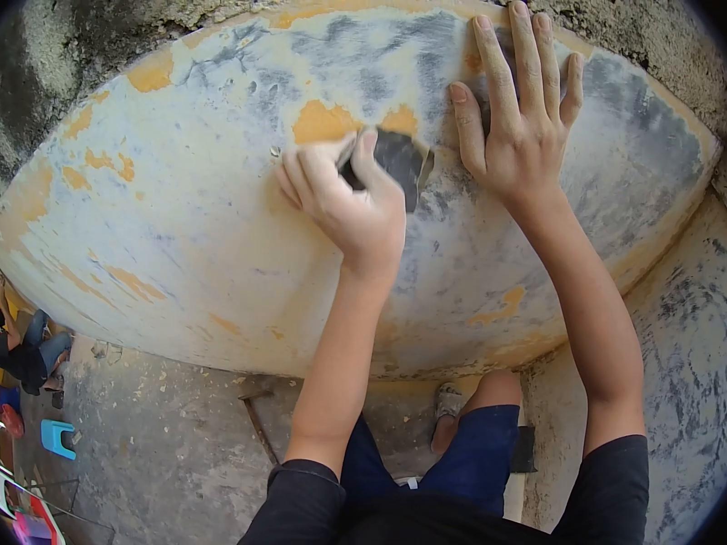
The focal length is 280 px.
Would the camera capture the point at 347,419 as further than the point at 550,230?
Yes

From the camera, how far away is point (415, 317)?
0.52 meters

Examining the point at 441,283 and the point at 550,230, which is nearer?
the point at 550,230

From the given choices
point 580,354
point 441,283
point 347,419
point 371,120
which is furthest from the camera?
point 441,283

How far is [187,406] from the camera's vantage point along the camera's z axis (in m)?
0.98

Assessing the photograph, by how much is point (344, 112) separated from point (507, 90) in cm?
13.0

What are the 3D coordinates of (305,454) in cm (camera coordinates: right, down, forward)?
(-6.8, 21.9, 28.0)

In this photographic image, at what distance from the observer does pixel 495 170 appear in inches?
7.86

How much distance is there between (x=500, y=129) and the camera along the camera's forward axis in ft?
0.56

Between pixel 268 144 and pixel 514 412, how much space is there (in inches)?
24.87

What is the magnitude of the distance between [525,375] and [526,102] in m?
1.05

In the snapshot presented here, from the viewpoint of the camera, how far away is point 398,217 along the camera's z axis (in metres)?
0.23

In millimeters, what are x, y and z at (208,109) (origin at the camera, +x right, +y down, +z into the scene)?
(-136, -145, 188)

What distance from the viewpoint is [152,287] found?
0.47 metres

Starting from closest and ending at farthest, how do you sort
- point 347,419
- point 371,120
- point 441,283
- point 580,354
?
point 371,120
point 580,354
point 347,419
point 441,283

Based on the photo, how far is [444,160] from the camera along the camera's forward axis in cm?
24.0

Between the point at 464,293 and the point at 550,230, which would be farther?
the point at 464,293

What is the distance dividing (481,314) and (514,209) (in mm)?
323

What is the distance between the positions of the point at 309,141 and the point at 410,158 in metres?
0.09

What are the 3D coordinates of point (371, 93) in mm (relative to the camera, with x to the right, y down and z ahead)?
(8, -141, 188)

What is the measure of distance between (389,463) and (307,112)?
1.07m

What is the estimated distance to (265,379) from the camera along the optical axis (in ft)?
3.47

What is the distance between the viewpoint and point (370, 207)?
0.21 meters
